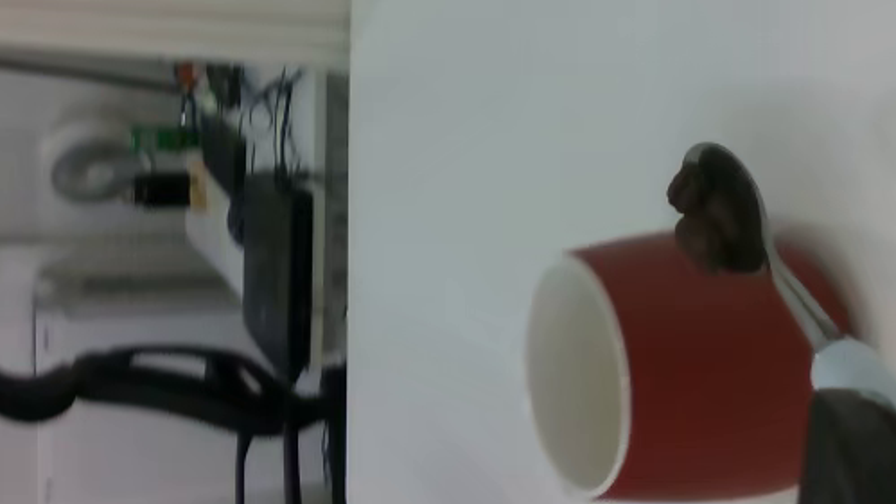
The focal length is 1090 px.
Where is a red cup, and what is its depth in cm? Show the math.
Position in the image: (668, 368)
Opposite edges: (668, 234), (668, 499)
Apparent size = 499 − 234 = 265 px
True size ≈ 8.4 cm
Depth = focal length × true size ÷ apparent size = 1090 × 8.4 ÷ 265 = 34.6 cm
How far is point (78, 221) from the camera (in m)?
2.540
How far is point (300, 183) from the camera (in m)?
1.392
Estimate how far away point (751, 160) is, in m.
0.400
